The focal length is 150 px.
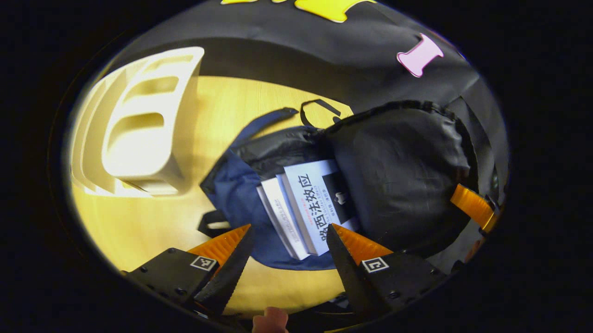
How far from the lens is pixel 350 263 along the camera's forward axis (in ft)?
0.233

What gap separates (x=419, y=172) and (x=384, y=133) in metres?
0.082

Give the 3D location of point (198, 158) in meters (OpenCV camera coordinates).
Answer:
(-0.189, -0.020, 0.238)

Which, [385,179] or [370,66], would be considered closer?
[385,179]

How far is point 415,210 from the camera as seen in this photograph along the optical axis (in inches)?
5.98

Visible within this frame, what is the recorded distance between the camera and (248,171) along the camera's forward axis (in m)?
0.233

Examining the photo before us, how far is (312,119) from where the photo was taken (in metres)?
0.415

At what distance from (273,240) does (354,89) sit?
58.5cm

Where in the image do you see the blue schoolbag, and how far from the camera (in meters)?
(231, 194), 0.216 meters

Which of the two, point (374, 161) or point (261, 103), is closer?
point (374, 161)

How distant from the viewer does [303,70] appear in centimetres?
37.0

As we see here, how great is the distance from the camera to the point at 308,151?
0.925 feet

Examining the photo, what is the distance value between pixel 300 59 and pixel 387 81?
1.054 feet

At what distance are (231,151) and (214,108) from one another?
183 millimetres

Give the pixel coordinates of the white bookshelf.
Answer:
(144, 134)

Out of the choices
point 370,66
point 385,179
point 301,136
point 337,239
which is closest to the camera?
point 337,239

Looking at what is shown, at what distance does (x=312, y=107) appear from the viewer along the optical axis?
0.444m

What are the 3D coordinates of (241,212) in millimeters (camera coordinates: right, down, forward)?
(-87, 81, 214)

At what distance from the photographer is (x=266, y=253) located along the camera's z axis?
0.204 m

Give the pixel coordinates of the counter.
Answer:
(139, 222)
